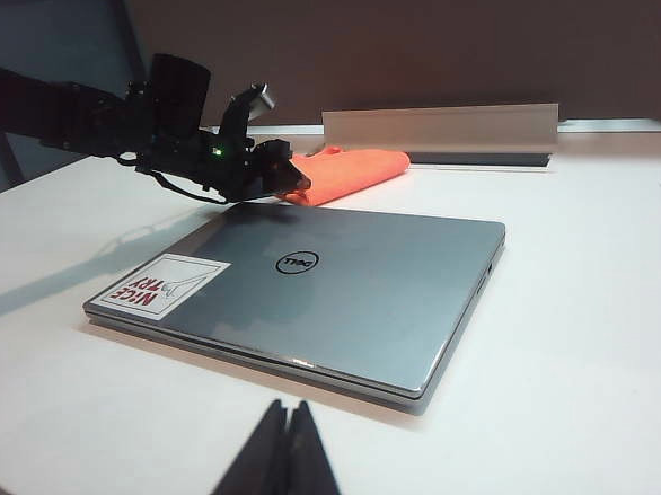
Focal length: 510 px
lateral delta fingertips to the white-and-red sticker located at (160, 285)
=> 15.8 cm to the left
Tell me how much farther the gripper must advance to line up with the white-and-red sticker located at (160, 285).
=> 30.0 cm
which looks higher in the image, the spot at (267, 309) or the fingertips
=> the spot at (267, 309)
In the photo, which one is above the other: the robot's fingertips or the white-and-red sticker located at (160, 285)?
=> the white-and-red sticker located at (160, 285)
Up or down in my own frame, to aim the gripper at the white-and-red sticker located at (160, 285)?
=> down
